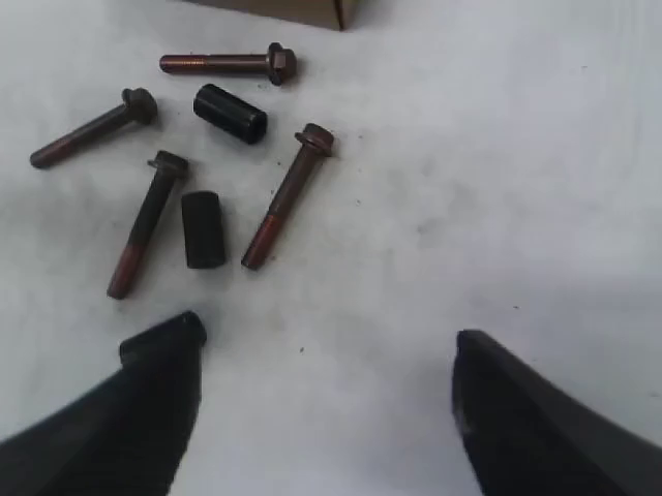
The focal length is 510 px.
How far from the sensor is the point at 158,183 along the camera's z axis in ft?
0.806

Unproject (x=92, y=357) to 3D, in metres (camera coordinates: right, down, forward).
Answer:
(-0.114, 0.062, 0.242)

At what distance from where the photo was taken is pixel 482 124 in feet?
0.777

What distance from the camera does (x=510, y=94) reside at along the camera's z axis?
0.781ft

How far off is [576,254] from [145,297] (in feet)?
0.642

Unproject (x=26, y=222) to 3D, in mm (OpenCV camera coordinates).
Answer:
(-159, -1, 266)

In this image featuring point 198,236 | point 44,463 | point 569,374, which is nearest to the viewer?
point 44,463

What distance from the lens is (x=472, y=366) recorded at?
111mm

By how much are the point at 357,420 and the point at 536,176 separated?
0.131m

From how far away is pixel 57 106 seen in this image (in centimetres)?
28.1

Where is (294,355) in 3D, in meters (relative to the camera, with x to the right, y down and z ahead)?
(-0.017, 0.058, 0.225)

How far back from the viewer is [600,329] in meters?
0.206

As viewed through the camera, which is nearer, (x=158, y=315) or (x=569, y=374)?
(x=569, y=374)

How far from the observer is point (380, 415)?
8.38 inches

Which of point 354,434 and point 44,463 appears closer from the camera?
point 44,463

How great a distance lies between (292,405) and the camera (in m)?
0.220

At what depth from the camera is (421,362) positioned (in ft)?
0.706

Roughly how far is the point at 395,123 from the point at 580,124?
0.270 ft

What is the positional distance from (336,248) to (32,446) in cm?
17.1

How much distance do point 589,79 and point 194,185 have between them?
0.193 m

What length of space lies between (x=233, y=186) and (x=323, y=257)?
0.059 metres

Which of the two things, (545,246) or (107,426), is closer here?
(107,426)

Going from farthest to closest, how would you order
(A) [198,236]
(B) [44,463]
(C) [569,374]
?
(A) [198,236], (C) [569,374], (B) [44,463]
